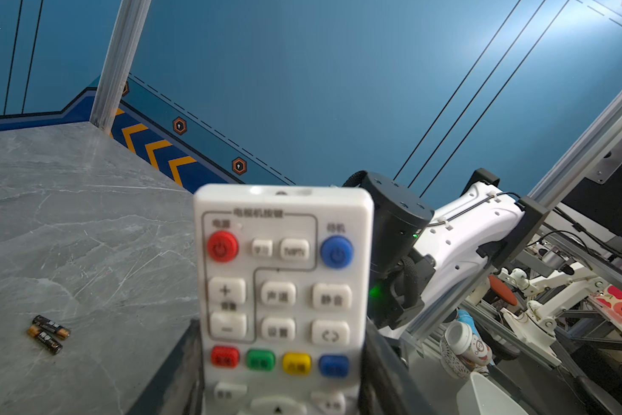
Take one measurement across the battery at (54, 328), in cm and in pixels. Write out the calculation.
True span ≈ 4.5 cm
Edges: (34, 318), (68, 335)
Apparent span = √((68 − 34)² + (335 − 318)²) = 38 px
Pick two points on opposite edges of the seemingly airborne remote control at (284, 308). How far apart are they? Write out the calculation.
True span ≈ 4.7 cm
Edges: (200, 308), (366, 308)
Apparent span = 366 − 200 = 166 px
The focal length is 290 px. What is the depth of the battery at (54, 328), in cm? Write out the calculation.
Depth = focal length × true span / apparent span = 290 × 4.5 / 38 = 34.3 cm
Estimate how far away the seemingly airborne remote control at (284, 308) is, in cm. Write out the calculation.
Depth = focal length × true span / apparent span = 290 × 4.7 / 166 = 8.2 cm
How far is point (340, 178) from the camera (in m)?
0.715
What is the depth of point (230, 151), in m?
0.771
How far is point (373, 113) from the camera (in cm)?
65.8
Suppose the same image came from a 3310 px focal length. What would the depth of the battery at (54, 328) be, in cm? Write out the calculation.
Depth = focal length × true span / apparent span = 3310 × 4.5 / 38 = 392.0 cm
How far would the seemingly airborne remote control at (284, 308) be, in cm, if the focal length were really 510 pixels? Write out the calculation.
Depth = focal length × true span / apparent span = 510 × 4.7 / 166 = 14.4 cm
